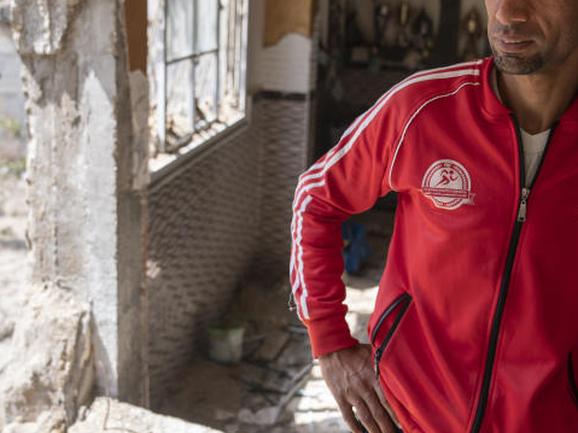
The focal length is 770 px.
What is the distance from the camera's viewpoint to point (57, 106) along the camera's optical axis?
11.2 feet

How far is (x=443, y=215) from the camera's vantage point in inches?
63.2

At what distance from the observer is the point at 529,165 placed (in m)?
1.60

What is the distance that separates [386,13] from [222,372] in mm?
4975

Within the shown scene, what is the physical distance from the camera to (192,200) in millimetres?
4922

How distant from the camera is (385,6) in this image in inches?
338

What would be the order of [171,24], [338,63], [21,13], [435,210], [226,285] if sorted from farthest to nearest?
[338,63] → [226,285] → [171,24] → [21,13] → [435,210]

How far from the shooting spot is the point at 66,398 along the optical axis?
3.54m

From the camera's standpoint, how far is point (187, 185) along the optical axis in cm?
478

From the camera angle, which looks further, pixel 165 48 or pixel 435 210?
pixel 165 48

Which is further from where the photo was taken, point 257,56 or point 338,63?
point 338,63

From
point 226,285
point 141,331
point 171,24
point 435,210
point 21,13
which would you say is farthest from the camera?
point 226,285

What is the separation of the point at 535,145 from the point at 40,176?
252cm

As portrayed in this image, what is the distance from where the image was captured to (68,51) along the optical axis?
334 cm

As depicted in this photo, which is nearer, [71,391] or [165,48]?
[71,391]

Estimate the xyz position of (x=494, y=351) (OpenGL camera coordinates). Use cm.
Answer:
(41, -27, -161)

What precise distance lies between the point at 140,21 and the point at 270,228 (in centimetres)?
342

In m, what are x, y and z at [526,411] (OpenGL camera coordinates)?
(0.48, -0.39, -1.60)

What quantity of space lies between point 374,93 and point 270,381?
4.51 m

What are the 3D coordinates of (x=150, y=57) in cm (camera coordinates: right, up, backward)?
(-83, 95, -452)

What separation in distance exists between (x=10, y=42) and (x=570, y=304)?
13.6m

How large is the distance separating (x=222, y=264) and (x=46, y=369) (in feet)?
7.83

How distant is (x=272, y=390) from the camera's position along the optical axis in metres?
5.02
